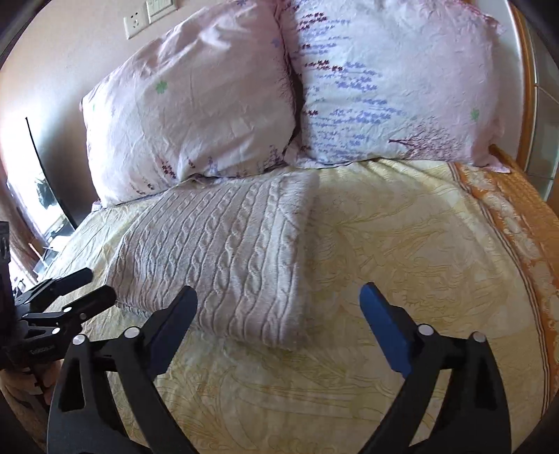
At what distance from the camera does the surface at (211, 355) appear? Round it. Say it as you would aloud.
Fifteen centimetres.

Compare the surface at (277, 56) with the surface at (293, 401): which one is closer to the camera?
The surface at (293, 401).

Who's closer to the camera, the surface at (285, 302) or the surface at (369, 159)?
The surface at (285, 302).

Depth of the surface at (197, 222) from the viewer? Round it. Say it as you would aloud.
Twenty-one centimetres.

